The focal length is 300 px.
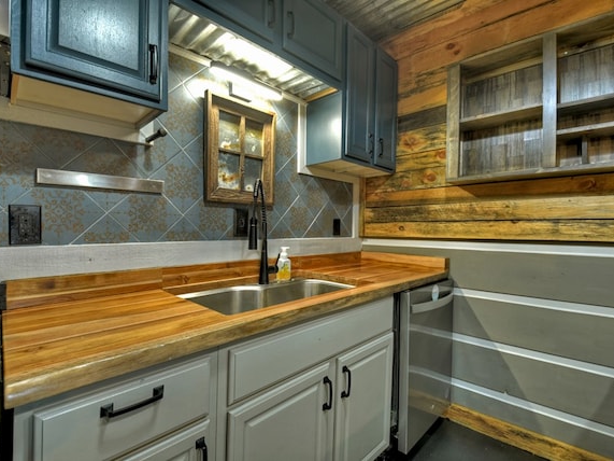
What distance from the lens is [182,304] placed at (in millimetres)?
1074

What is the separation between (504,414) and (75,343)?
87.4 inches

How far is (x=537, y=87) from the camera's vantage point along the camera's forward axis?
173 cm

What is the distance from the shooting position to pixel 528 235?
5.69ft

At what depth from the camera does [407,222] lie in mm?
2240

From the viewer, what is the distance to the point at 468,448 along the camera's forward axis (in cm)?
172

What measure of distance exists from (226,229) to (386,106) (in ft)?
4.72

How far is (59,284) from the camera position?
3.71ft

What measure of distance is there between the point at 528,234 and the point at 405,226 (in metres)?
0.75

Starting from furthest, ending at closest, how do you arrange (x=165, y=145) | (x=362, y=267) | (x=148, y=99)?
1. (x=362, y=267)
2. (x=165, y=145)
3. (x=148, y=99)

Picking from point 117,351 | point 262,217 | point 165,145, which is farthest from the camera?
point 262,217

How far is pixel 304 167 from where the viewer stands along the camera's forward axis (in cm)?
203

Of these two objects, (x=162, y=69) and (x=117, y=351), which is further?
(x=162, y=69)

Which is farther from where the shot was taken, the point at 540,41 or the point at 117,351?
the point at 540,41

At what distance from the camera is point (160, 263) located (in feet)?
4.56

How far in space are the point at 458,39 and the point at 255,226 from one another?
1829mm

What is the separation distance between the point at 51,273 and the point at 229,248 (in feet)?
2.41

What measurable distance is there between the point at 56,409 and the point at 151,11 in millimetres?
1200

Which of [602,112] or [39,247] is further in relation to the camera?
[602,112]

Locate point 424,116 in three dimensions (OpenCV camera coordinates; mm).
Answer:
(834, -806, 2147)

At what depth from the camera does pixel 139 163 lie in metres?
1.34

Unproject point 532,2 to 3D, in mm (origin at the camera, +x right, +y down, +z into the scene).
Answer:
(1289, -1298, 1715)

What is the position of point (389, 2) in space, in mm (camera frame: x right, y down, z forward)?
(543, -1490, 1984)
